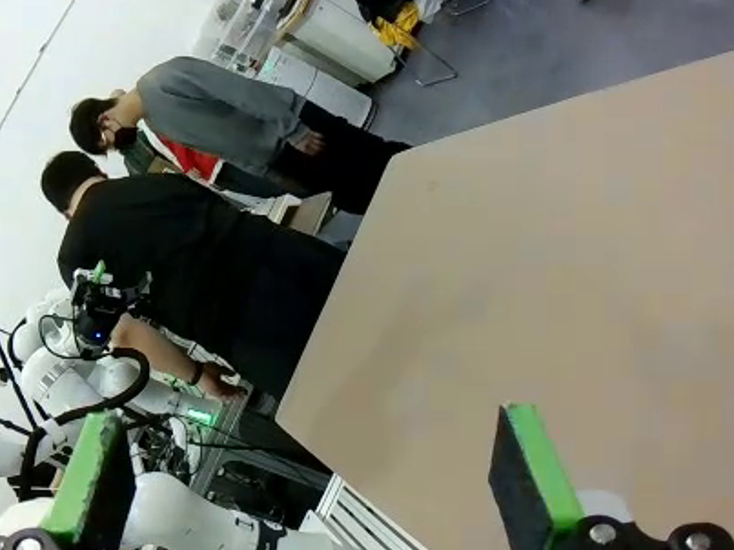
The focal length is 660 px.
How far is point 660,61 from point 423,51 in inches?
95.38

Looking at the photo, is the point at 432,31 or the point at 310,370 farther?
the point at 432,31

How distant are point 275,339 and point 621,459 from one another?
42.12 inches

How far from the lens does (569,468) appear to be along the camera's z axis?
585 mm

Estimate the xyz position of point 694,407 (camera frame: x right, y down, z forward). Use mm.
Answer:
(273, 110, 494)

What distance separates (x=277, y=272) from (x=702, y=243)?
1.089 m

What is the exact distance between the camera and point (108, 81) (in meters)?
3.486

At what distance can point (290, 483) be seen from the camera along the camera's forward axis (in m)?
2.457

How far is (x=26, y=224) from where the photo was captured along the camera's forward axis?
3.356 meters

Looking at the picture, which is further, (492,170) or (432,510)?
(492,170)

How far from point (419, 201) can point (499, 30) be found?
2601mm

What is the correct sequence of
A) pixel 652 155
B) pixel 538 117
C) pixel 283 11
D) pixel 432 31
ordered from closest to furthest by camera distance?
pixel 652 155
pixel 538 117
pixel 283 11
pixel 432 31

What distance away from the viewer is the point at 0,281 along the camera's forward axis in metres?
3.320

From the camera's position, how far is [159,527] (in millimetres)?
943

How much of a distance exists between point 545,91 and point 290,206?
1.212 meters

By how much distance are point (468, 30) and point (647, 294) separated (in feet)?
11.510

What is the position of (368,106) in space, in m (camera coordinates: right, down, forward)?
(0.025, -1.149, 4.412)

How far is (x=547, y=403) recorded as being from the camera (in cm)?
65.4

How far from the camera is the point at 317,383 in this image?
1.177 m

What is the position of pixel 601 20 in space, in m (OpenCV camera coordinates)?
(1.005, -1.038, 2.498)

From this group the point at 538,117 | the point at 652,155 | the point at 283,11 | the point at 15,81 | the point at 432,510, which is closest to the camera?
the point at 652,155

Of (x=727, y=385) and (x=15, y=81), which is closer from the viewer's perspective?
(x=727, y=385)

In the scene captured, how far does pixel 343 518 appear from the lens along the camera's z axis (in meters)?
1.149
